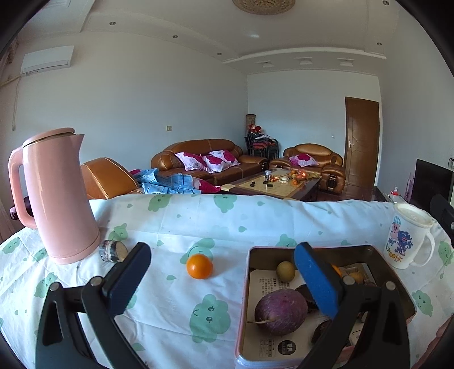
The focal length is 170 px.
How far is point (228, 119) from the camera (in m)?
3.862
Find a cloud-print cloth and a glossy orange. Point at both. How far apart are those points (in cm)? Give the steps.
Cloud-print cloth: pixel (176, 221), depth ≈ 31.3 cm
Glossy orange: pixel (199, 266), depth ≈ 21.3 cm
Difference in the image plane ≈ 7.1 cm
Depth difference = 31.3 − 21.3 = 10.0 cm
Distance = √(difference in the image plane² + depth difference²) = √(7.1² + 10.0²) = 12.3 cm
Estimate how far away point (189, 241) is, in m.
0.288
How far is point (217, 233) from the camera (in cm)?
30.0
